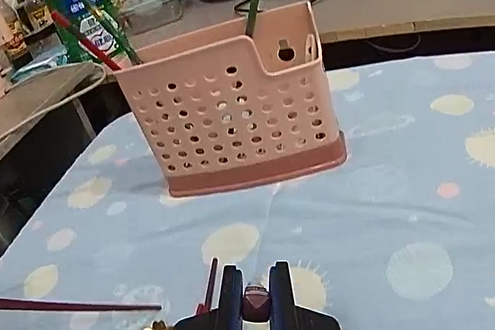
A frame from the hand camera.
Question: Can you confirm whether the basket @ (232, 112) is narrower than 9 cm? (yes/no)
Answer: No.

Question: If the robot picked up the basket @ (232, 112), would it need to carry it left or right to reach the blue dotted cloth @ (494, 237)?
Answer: Right.

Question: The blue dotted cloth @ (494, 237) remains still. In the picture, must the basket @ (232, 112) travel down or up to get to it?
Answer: Down.

